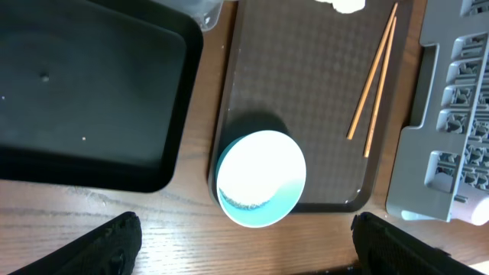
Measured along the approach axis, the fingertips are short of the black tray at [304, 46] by 30.0 cm.
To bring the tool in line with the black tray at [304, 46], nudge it right.
